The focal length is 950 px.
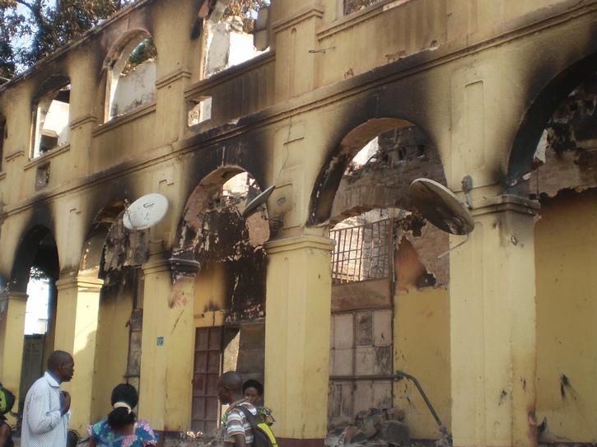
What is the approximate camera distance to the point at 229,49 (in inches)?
749

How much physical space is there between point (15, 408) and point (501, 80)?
1464 centimetres

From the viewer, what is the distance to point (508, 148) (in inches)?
366

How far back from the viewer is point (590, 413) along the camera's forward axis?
1190cm

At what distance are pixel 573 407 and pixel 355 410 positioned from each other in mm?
3975

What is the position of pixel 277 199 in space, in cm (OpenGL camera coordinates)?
(-27, 30, -1213)

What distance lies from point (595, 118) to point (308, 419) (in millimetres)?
5292

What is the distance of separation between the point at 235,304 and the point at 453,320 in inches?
333

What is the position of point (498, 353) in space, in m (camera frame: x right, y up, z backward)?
(1.90, -1.23, -9.04)

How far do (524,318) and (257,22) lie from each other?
6.44m

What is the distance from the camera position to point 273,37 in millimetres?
12867

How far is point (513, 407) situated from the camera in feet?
29.0

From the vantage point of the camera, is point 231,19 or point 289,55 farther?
point 231,19

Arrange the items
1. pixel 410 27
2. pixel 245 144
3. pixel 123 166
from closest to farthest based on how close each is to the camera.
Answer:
pixel 410 27
pixel 245 144
pixel 123 166

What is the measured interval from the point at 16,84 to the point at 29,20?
6689mm

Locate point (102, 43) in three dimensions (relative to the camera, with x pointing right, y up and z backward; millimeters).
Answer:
(-3433, 3159, -16653)

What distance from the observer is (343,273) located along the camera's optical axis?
1598 cm

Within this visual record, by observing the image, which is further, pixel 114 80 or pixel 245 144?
pixel 114 80

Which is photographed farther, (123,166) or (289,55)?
(123,166)

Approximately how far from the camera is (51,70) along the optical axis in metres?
18.2

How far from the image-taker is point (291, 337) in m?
11.5

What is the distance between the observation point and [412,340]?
14.5 meters

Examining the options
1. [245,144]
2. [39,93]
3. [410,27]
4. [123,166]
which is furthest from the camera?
[39,93]
